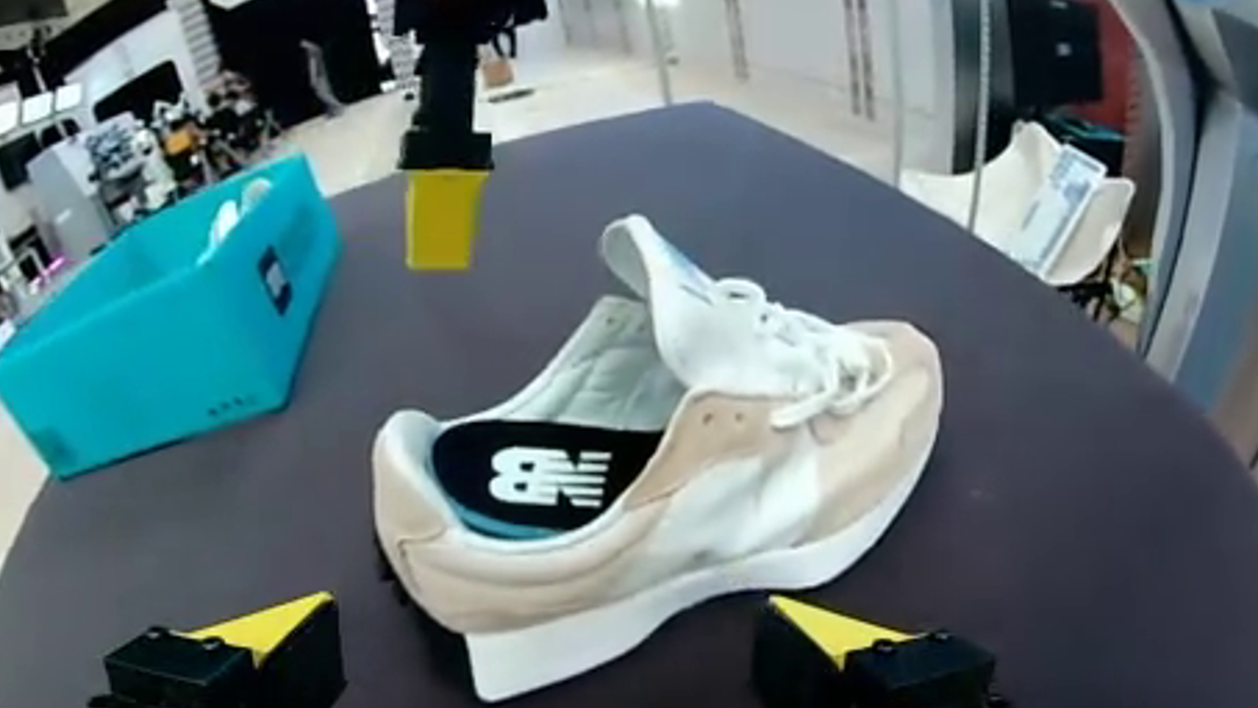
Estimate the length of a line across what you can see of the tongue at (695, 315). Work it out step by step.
Actual span ~ 6.7 cm
Edge pixels: (636, 215), (741, 392)
Apparent span = sqrt((741 - 636)**2 + (392 - 215)**2) = 206 px
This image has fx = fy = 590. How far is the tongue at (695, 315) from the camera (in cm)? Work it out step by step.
Depth = focal length * actual span / apparent span = 590 * 6.7 / 206 = 19.2 cm
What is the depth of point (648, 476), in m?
0.177
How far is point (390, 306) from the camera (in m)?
0.543
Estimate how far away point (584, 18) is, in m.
6.675
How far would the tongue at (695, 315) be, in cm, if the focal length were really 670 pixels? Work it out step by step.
Depth = focal length * actual span / apparent span = 670 * 6.7 / 206 = 21.8 cm
